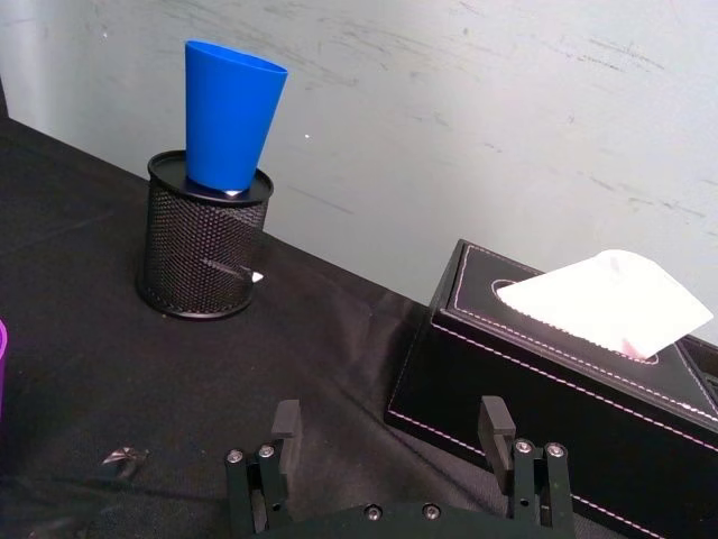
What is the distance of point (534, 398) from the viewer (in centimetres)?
25.0

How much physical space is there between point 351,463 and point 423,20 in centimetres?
55.2

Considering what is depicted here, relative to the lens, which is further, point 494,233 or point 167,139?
point 167,139

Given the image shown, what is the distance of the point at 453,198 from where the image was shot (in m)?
0.652

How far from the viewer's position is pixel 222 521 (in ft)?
0.681

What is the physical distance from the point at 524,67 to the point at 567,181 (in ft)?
0.518

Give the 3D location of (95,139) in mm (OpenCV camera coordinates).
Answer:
(-508, -253, 849)

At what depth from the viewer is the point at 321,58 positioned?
0.641 meters

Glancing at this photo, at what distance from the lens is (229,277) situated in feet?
1.030

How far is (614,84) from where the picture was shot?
0.532m

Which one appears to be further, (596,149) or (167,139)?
(167,139)

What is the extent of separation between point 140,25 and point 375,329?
68.2cm

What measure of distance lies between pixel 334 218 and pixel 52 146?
393 mm

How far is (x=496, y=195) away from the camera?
0.630m

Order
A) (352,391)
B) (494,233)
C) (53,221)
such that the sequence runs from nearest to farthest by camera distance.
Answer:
1. (352,391)
2. (53,221)
3. (494,233)

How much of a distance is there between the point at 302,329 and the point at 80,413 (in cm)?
15.8

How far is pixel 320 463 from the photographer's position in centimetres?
25.0

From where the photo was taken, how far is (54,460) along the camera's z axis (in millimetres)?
207

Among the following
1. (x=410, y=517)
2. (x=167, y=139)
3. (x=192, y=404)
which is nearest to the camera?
(x=410, y=517)

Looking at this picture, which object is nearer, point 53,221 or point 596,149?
point 53,221

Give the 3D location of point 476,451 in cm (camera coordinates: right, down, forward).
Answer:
(7.5, 11.5, 27.9)

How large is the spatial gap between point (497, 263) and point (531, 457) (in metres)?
0.220

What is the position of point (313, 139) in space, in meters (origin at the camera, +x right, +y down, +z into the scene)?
(-0.070, -0.205, 0.693)
